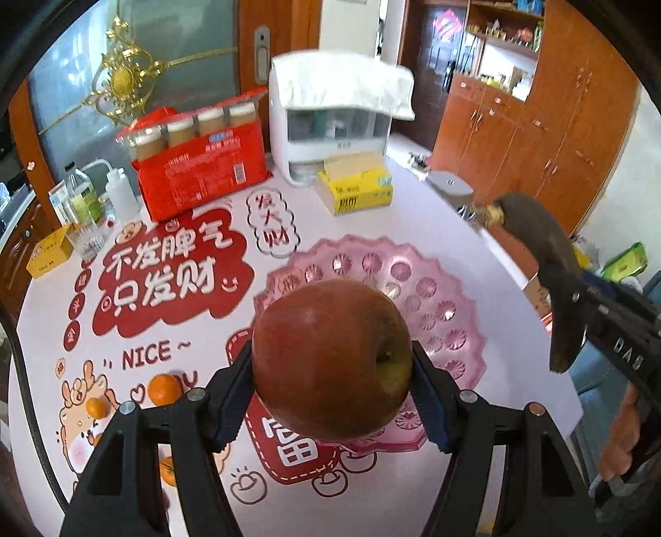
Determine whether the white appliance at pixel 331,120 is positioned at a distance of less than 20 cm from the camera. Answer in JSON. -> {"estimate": false}
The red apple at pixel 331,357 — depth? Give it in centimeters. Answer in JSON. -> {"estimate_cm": 7}
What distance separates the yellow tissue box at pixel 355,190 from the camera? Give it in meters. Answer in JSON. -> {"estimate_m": 0.46}
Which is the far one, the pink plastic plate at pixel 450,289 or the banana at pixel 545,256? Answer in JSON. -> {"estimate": "pink plastic plate"}
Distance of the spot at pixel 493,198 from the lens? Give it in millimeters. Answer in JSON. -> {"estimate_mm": 1513}
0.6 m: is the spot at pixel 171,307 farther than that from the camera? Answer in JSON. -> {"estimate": false}
